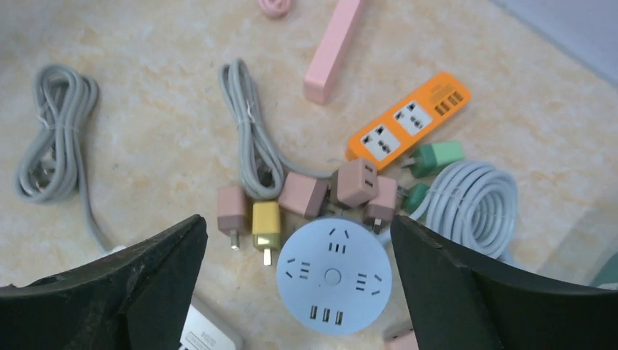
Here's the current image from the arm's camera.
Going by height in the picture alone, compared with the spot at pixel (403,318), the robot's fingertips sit higher.
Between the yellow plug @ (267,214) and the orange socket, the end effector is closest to the yellow plug.
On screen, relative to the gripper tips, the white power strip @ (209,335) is lower.
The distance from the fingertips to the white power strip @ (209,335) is 20.4 cm.
